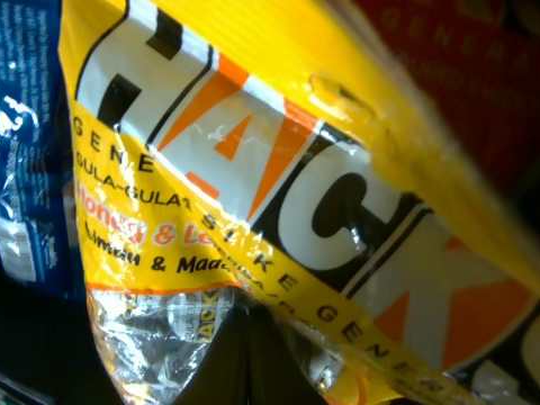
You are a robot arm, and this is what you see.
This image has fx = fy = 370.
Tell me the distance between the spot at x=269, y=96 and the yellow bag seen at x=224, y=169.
The 3D distance between the spot at x=269, y=96 and the yellow bag seen at x=224, y=169 comes to 0.015 m.
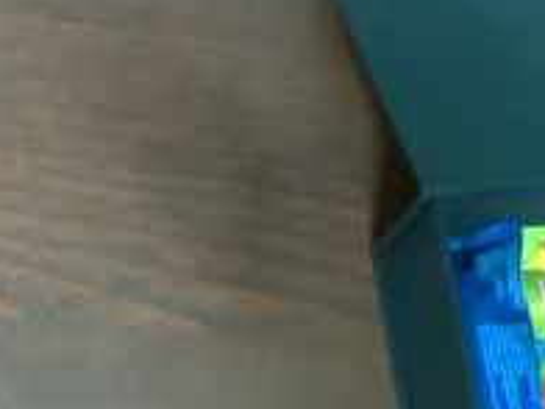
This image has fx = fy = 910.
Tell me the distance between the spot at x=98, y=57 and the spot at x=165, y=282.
The 3D distance between the spot at x=98, y=57 and the spot at x=165, y=282 comes to 0.112 m.
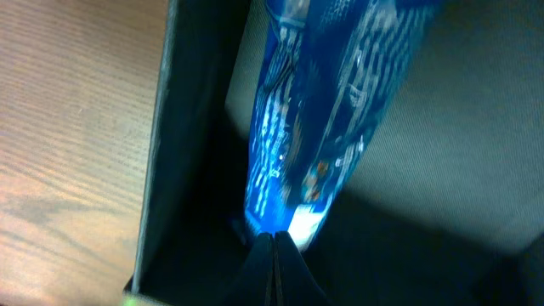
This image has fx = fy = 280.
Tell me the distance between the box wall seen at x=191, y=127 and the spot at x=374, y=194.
The 3D distance between the box wall seen at x=191, y=127 and the spot at x=374, y=194 comes to 0.115 m.
